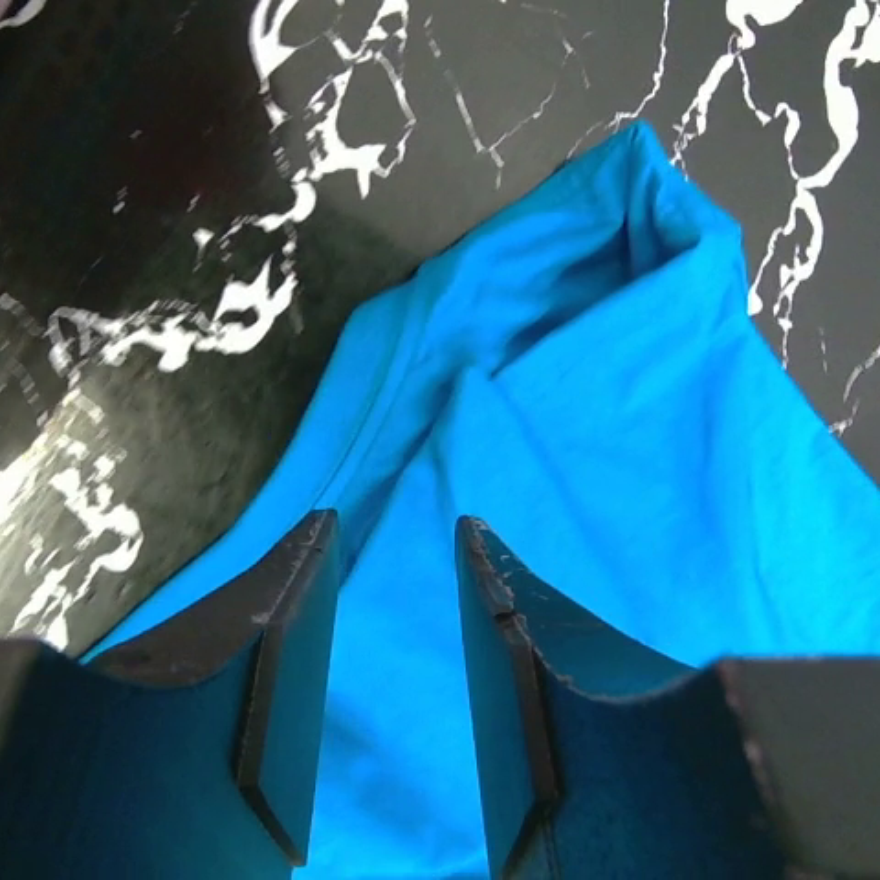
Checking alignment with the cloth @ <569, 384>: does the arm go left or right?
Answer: The cloth @ <569, 384> is positioned to the gripper's right.
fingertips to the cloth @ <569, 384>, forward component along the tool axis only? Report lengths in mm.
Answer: Counting only the direction the gripper points, the cloth @ <569, 384> is ahead of the jaw tips by 67 mm.
